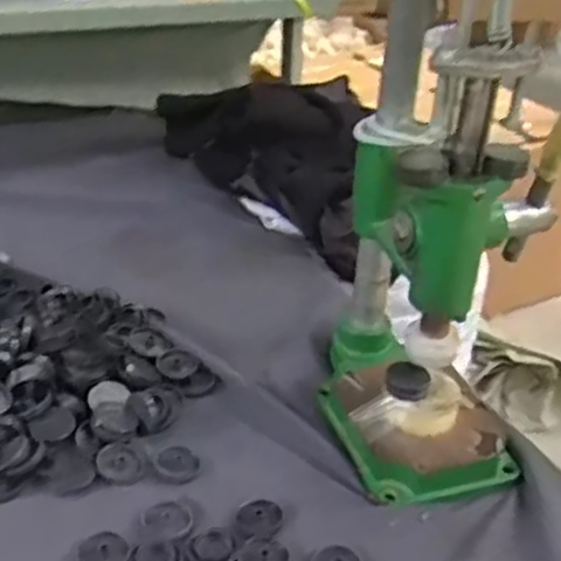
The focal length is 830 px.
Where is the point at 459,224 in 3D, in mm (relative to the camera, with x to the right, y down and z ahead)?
(118, -36, 544)

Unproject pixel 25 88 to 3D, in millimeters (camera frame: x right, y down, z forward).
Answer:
(-334, -251, 1113)

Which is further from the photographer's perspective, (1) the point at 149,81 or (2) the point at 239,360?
(1) the point at 149,81

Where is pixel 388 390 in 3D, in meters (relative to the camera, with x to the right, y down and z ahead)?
(0.081, 0.083, 0.616)

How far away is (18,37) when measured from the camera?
107.9 centimetres

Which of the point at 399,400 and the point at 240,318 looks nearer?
the point at 399,400

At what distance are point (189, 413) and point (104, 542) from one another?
141 millimetres

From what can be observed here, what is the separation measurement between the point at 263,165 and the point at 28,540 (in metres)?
0.54

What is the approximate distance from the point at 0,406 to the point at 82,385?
0.06m

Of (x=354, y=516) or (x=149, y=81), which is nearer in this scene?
(x=354, y=516)

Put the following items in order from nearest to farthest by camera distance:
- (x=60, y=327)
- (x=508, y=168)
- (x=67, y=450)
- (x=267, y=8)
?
1. (x=508, y=168)
2. (x=67, y=450)
3. (x=60, y=327)
4. (x=267, y=8)

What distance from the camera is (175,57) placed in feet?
3.84

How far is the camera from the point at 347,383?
2.159 feet

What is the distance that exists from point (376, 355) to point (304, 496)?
17.3 centimetres

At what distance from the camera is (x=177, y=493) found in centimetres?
58.4

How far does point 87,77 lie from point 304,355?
600 mm

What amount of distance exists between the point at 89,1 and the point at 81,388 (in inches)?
23.58

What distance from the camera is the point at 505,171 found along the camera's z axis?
0.54 m

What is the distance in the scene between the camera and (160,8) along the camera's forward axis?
106.3cm

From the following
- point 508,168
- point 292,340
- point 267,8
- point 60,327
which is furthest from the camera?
point 267,8

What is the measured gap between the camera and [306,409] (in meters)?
0.67

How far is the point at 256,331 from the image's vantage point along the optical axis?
0.75 meters

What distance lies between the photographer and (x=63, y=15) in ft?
3.46
